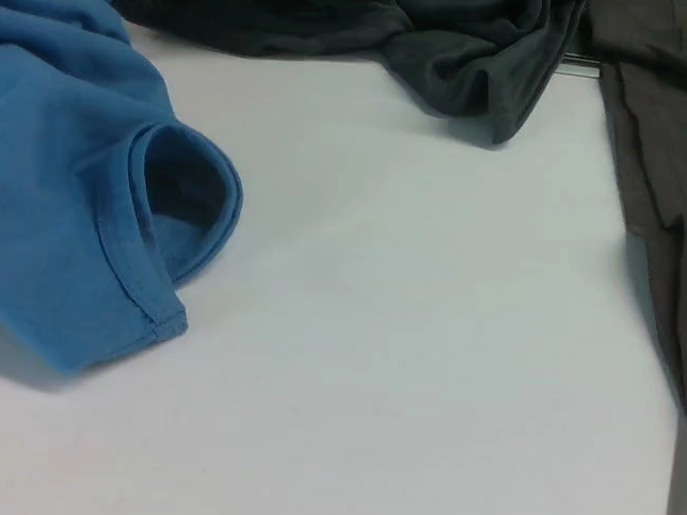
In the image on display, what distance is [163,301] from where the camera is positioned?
32.6cm

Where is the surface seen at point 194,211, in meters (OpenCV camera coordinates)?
(-0.057, -0.018, 0.370)

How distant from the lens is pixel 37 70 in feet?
1.19

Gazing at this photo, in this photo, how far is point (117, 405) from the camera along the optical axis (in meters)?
0.30

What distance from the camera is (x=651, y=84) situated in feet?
1.73

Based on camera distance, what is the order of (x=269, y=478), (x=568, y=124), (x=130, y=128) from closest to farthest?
(x=269, y=478) < (x=130, y=128) < (x=568, y=124)

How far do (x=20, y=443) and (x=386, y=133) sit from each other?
0.763 feet

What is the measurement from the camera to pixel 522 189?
42.9 centimetres

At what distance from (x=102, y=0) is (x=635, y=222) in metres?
0.26

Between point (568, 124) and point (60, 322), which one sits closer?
point (60, 322)

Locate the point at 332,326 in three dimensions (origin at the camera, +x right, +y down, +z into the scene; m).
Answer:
(-0.004, 0.025, 0.342)

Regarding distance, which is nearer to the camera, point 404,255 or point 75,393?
point 75,393

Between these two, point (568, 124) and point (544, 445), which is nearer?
point (544, 445)

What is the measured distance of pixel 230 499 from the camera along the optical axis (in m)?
0.28

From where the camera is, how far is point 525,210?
0.41 m

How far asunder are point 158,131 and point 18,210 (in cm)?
6.1

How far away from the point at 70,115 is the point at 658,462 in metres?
0.24

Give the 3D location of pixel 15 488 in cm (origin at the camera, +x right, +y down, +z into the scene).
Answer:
(-9.1, 6.4, 27.5)

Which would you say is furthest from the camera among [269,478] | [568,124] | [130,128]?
[568,124]

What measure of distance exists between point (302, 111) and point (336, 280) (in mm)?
129

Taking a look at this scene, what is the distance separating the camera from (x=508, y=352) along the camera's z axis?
34.1cm

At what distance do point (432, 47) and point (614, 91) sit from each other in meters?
0.10

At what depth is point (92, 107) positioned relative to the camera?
0.36 metres
